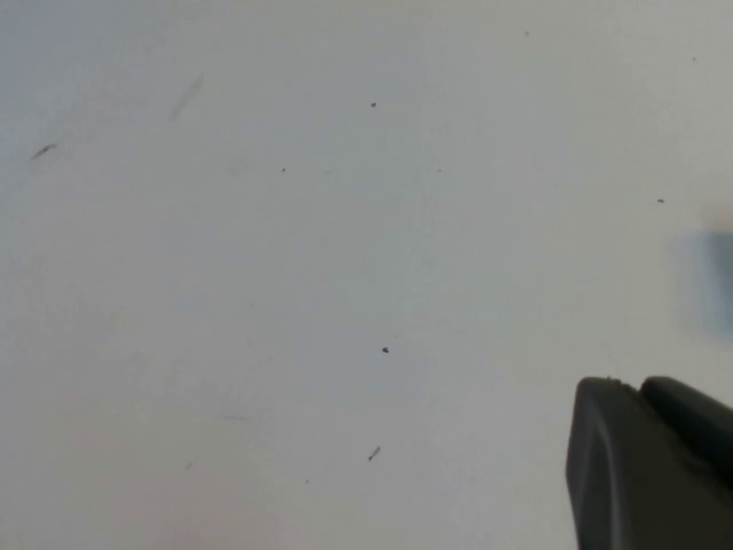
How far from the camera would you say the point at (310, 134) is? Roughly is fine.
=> About 415 millimeters.
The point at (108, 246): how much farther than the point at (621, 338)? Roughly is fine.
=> About 81 millimeters.
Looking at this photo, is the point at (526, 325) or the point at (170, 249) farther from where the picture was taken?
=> The point at (170, 249).
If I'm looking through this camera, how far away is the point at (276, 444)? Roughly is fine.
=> About 260 millimeters.
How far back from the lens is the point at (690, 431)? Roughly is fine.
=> About 92 millimeters.
